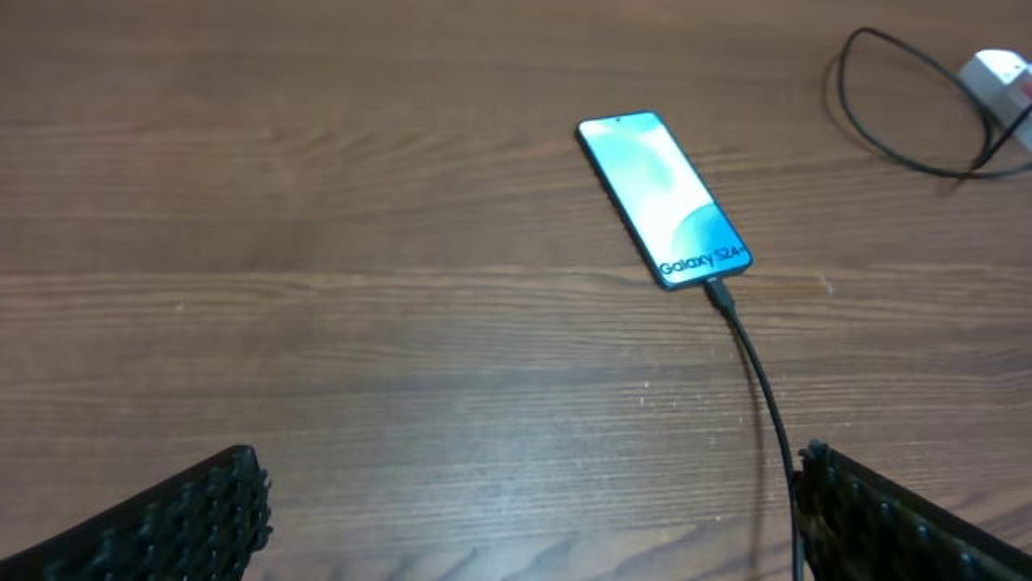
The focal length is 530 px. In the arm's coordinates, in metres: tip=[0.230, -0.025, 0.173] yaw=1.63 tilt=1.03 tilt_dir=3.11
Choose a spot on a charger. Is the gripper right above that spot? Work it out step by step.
Charger: at (758, 380)
Where the gripper would land: (452, 564)
Gap right in the image ≈ 0.183 m
Gap up in the image ≈ 0.107 m
Image right, in the arm's axes = (cos(yaw), sin(yaw)) = (cos(1.63), sin(1.63)) = (-0.059, 0.998)
Image up, in the arm's axes = (-sin(yaw), cos(yaw)) = (-0.998, -0.059)
Move = gap right * image right + gap up * image up = 0.183 * (-0.059, 0.998) + 0.107 * (-0.998, -0.059) = (-0.118, 0.176) m
New position = tip + move = (0.230, -0.025) + (-0.118, 0.176) = (0.112, 0.151) m
Length of the move = sqrt((-0.118)^2 + 0.176^2) = 0.212 m
Lined up (within 0.02 m)? 0.212 >= 0.02, so no
